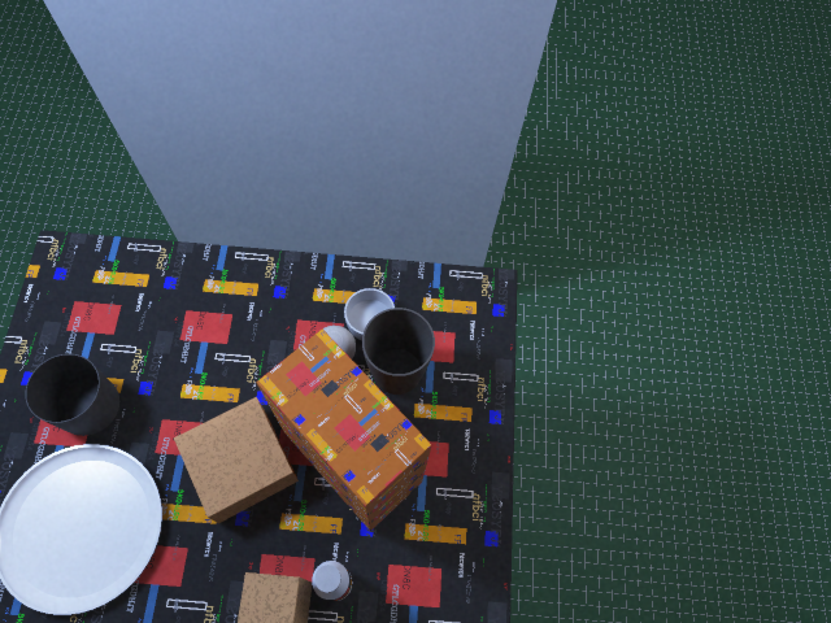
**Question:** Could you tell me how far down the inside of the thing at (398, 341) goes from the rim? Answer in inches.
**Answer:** 4.9

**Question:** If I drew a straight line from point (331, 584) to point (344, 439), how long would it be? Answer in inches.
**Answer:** 7.1

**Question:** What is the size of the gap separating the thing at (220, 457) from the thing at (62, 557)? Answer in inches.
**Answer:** 2.1

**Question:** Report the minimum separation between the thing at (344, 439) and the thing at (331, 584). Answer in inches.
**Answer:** 2.3

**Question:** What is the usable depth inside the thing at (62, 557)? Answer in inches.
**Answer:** 0.5

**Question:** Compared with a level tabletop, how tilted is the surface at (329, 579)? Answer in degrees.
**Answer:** 0

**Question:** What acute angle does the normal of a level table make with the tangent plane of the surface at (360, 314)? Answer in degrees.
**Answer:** 90

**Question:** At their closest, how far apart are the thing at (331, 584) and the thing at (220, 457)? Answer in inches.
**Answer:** 4.9

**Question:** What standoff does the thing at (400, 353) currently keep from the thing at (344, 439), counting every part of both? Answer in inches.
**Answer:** 1.5

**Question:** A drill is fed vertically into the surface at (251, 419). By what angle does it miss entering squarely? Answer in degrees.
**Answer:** 0

